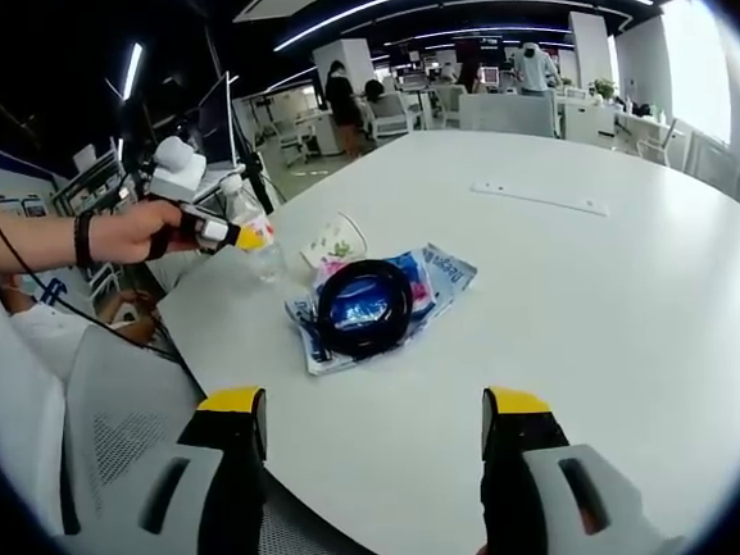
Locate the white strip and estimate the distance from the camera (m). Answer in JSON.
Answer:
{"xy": [540, 198], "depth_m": 0.436}

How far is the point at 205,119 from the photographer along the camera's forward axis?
58.9 cm

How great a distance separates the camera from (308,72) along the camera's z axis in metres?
4.403

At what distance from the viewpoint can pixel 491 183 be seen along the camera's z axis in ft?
1.695

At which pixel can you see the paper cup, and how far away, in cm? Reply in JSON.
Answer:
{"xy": [335, 242], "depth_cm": 35.8}

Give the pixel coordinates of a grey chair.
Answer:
[136,432]

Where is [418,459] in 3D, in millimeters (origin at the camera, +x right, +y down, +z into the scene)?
(39, 147, 180)

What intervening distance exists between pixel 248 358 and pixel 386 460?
207 mm

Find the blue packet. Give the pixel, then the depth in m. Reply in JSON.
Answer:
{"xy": [439, 278], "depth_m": 0.313}

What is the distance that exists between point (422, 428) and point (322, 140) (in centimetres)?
449.9

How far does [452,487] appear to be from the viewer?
0.154 metres

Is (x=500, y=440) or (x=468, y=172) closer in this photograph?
(x=500, y=440)

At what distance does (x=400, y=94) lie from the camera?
2.350 m

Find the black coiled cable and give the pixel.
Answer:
(364,306)

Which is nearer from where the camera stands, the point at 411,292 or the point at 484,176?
the point at 411,292

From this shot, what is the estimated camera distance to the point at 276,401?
0.248m

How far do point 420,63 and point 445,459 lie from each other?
3.885 meters

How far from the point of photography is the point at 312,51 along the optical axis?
4.159 metres

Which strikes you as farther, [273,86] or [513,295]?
[273,86]

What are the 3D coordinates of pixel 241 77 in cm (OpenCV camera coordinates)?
(-264.9, -412.8, 398.7)

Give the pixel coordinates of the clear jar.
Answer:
(262,260)

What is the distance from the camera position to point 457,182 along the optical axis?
555mm

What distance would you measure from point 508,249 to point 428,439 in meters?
0.277
